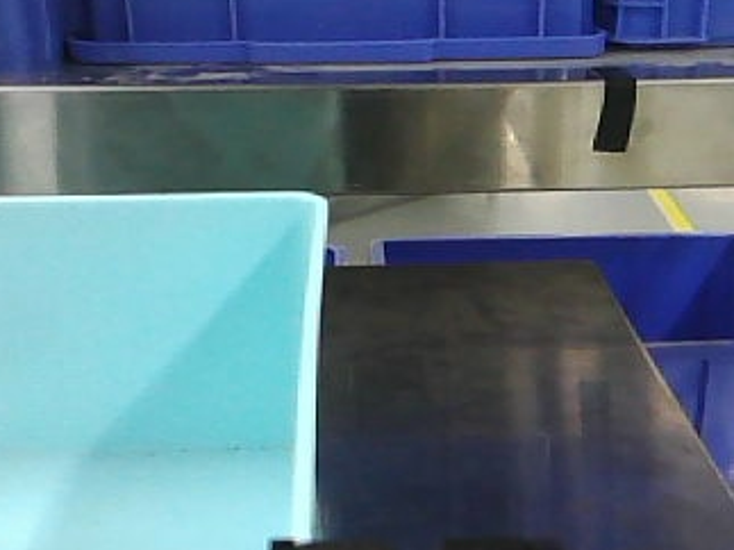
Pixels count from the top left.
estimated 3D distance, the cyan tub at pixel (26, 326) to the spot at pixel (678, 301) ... 995 mm.
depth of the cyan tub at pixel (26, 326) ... 413 mm.
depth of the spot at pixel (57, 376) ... 421 mm.
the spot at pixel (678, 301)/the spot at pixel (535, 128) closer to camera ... The spot at pixel (535, 128).
